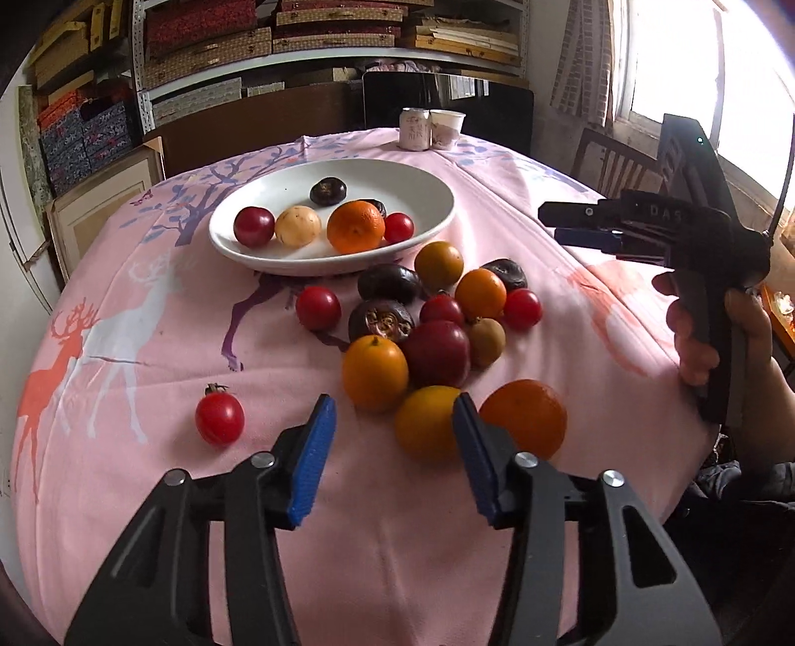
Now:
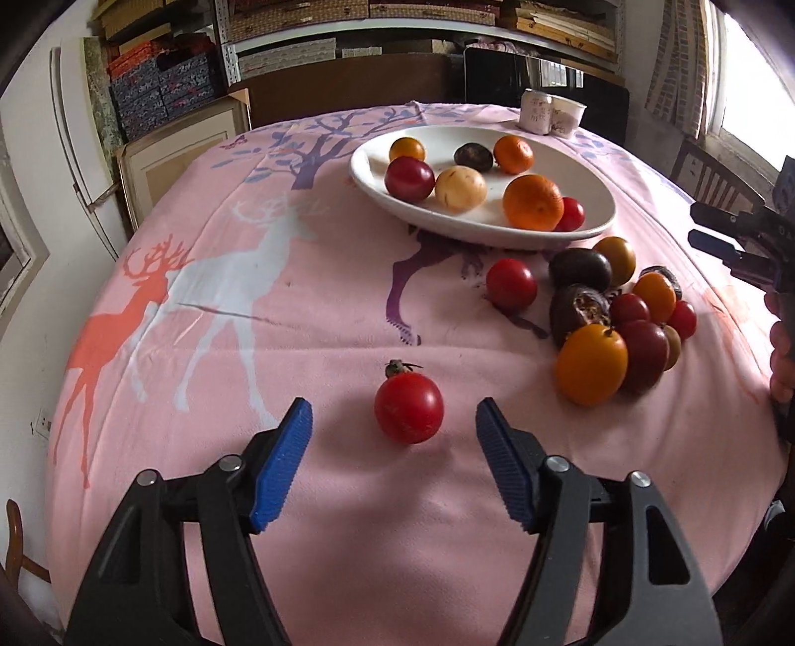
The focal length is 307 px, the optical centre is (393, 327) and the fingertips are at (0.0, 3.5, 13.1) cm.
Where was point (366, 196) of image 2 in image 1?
[216, 249]
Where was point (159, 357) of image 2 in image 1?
[77, 399]
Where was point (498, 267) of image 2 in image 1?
[303, 295]
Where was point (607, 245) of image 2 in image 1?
[425, 253]
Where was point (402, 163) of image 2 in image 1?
[246, 214]
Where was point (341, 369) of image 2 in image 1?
[188, 395]
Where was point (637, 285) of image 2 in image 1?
[459, 286]
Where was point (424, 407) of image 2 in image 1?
[225, 419]
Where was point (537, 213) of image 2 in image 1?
[353, 237]
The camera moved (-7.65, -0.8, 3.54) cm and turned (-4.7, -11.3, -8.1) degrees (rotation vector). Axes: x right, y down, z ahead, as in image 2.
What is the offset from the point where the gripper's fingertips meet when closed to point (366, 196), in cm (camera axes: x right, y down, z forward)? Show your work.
In image 1: (216, 249)
Lens distortion: too large to triangulate
Depth by eye ≈ 27.0 cm
Right of the camera ≈ -2.5 cm
Down from the camera ≈ -12.3 cm
Offset = (right, down, depth) - fingertips = (-2.5, -12.3, 27.0) - (0.0, 3.5, 13.1) = (-2.5, -15.8, 13.9) cm
Would the fingertips close on that exact spot? no
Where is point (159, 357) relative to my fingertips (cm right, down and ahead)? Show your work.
In image 1: (77, 399)
Lens distortion: too large to triangulate
Depth by eye ≈ 15.2 cm
Right of the camera ≈ -14.8 cm
Down from the camera ≈ 1.9 cm
Offset = (right, down, depth) - fingertips = (-14.8, 1.9, 15.2) - (0.0, 3.5, 13.1) = (-14.8, -1.6, 2.1) cm
Would the fingertips close on that exact spot? no
